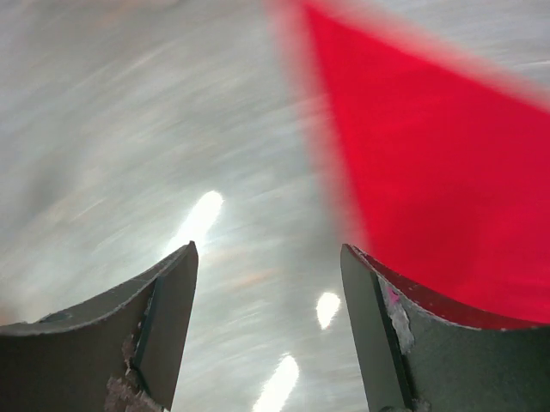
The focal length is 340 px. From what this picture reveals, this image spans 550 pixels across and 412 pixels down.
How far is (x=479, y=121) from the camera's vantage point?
0.890 feet

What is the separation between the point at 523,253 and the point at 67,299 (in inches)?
14.93

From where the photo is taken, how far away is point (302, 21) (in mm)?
284

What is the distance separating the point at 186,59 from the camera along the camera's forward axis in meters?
0.288

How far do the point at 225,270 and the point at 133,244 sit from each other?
0.269ft

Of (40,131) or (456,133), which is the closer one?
(456,133)

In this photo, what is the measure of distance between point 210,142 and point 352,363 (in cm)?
21.6

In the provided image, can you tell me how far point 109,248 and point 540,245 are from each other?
0.353 m

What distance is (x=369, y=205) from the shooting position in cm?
27.3

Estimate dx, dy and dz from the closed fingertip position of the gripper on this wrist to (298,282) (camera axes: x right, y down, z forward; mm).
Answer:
(22, 41, 126)

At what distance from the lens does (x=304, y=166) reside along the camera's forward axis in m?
0.279

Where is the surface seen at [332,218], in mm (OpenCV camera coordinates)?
(48, 10, 275)

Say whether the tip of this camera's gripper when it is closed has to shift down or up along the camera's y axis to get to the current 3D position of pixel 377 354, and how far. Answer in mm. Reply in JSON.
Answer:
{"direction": "down", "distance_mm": 23}

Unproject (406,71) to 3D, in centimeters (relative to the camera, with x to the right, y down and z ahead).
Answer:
(11.0, -11.2, 27.6)

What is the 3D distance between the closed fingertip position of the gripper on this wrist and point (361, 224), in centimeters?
14.5

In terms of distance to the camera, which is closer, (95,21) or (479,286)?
(479,286)

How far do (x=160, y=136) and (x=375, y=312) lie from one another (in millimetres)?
244

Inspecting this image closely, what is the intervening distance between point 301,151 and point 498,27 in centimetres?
19.2

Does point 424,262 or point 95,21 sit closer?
point 424,262

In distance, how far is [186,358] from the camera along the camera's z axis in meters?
0.277

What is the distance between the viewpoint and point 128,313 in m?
0.079

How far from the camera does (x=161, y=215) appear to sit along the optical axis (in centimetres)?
28.3

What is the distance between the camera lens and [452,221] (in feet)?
0.885

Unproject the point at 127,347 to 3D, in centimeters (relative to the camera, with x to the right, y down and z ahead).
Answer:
(-3.4, 3.3, 7.8)

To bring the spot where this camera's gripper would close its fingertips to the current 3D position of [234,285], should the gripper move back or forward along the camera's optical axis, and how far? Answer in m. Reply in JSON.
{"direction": "forward", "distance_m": 0.128}
